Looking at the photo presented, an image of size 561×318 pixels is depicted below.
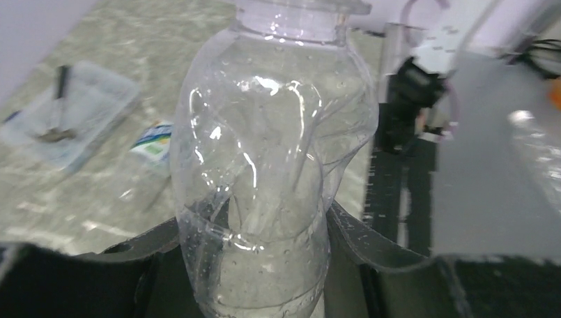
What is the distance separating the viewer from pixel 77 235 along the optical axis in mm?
467

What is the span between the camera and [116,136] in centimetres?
55.6

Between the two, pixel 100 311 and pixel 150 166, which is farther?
pixel 150 166

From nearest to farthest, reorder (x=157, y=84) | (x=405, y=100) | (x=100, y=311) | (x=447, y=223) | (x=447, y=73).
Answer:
1. (x=100, y=311)
2. (x=447, y=73)
3. (x=447, y=223)
4. (x=405, y=100)
5. (x=157, y=84)

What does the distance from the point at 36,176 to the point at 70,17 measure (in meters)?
0.39

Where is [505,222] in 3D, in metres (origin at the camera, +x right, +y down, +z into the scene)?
(0.394, 0.110, 0.514)

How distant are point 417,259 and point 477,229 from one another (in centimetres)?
53.9

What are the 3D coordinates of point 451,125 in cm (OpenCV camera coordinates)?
(35.0, -6.8, 60.5)

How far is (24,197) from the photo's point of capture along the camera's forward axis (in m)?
0.49

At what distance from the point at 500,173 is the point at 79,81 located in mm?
812

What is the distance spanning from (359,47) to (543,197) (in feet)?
1.58

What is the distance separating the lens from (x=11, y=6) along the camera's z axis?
56.1 cm

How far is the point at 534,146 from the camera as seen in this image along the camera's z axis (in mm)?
559

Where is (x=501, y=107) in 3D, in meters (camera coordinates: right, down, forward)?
(0.483, -0.114, 0.644)

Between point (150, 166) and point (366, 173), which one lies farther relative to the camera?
point (366, 173)

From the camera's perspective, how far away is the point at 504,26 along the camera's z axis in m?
0.69

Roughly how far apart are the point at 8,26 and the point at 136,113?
0.28 meters

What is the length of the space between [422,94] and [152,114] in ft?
1.61

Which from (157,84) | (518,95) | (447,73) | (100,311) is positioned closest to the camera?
(100,311)

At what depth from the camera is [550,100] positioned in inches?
25.93

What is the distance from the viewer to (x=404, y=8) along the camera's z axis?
2.382 ft

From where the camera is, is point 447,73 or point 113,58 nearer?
point 447,73

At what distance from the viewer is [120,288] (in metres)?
0.05
